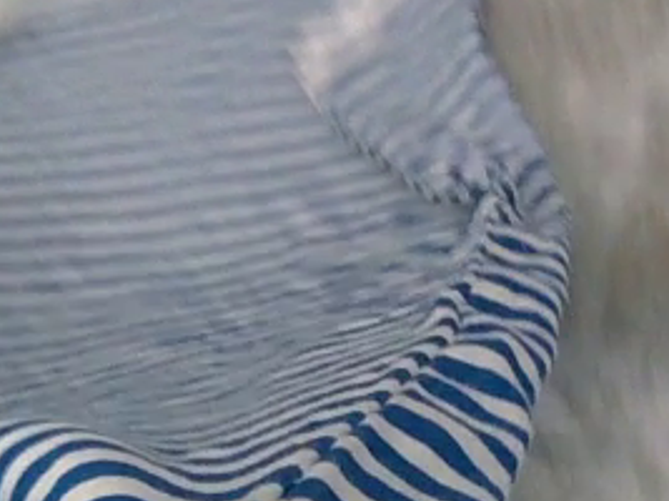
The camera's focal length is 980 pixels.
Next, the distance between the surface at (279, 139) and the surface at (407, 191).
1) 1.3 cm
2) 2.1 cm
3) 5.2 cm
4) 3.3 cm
3)

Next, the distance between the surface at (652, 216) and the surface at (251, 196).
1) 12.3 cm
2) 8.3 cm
1)

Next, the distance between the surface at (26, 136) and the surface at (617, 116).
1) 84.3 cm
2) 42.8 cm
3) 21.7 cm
3)

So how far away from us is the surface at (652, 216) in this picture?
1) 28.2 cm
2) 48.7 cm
1)

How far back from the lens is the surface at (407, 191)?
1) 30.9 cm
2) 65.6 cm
1)

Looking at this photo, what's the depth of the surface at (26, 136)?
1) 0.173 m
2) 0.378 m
2)

